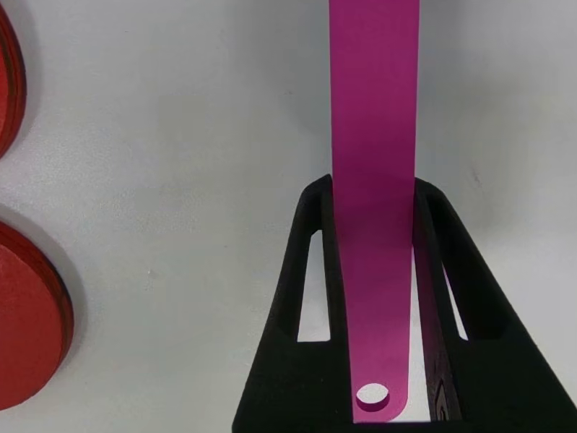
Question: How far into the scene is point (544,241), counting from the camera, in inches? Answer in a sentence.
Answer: Looking through the camera, point (544,241) is about 5.6 inches away.

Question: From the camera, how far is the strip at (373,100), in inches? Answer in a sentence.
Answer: The distance from the camera to the strip at (373,100) is 4.1 inches.

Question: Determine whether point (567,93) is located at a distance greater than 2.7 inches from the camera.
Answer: Yes.

